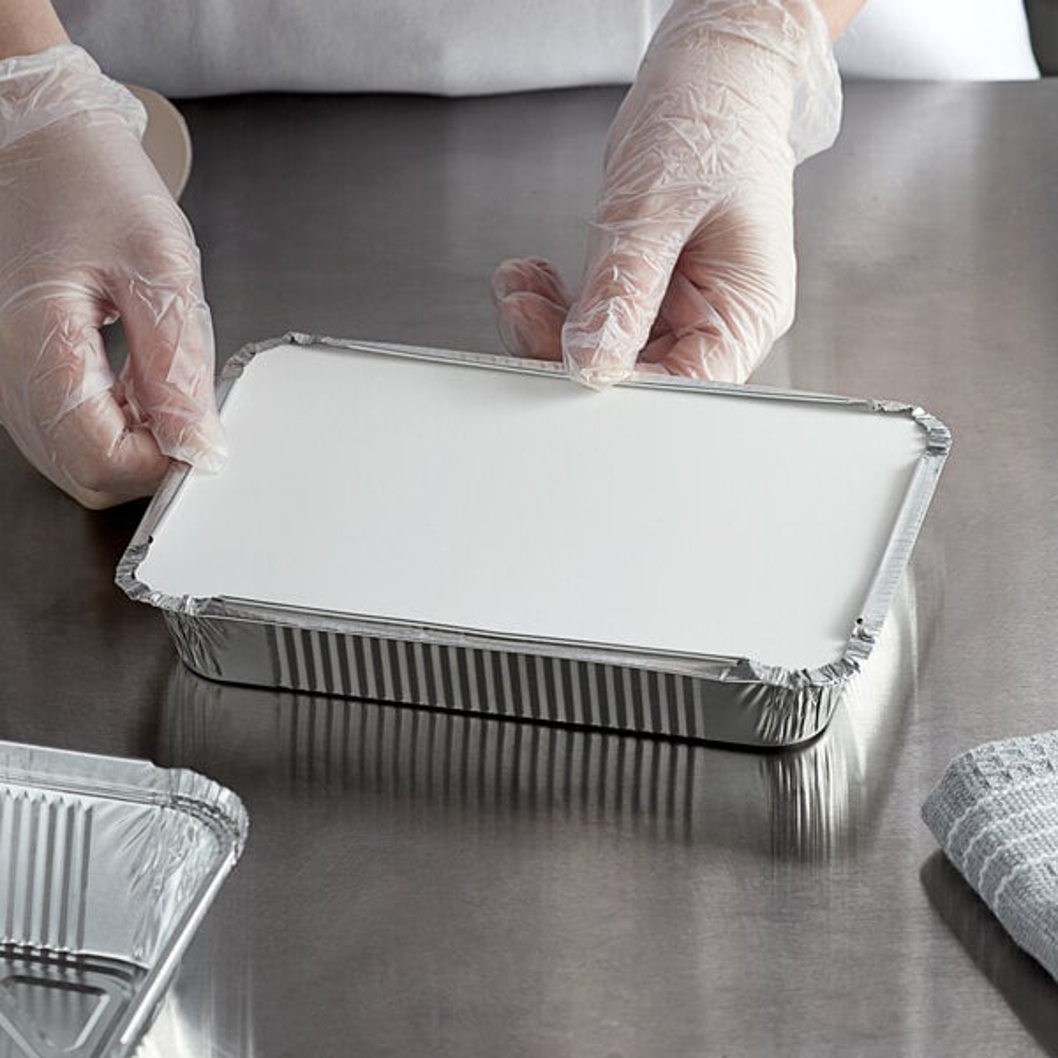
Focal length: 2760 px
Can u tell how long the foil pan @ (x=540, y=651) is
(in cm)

19.9

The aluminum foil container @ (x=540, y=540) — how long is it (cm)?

20.1

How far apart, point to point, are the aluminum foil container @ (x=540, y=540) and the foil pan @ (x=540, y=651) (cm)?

4.7

